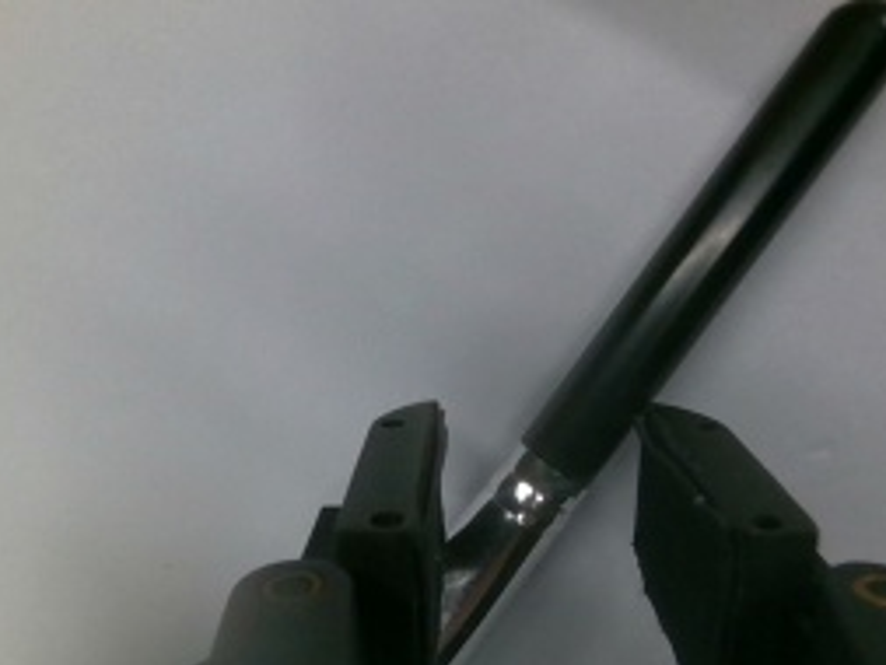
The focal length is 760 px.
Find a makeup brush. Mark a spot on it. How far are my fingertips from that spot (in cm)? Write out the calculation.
Where the fingertips would meet: pixel (535, 461), depth ~ 11.2 cm
Makeup brush: pixel (681, 295), depth ~ 10.3 cm
Ahead = object depth - fingertip depth = 10.3 - 11.2 = -0.9 cm
Right of the fingertips ~ 1.9 cm
Down from the fingertips ~ -2.3 cm
Straight-line distance = sqrt(ahead**2 + right**2 + down**2) = sqrt((-0.9)**2 + 1.9**2 + (-2.3)**2) = 3.1 cm
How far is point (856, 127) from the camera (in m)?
0.107
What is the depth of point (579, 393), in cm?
9.3
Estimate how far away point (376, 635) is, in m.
0.070
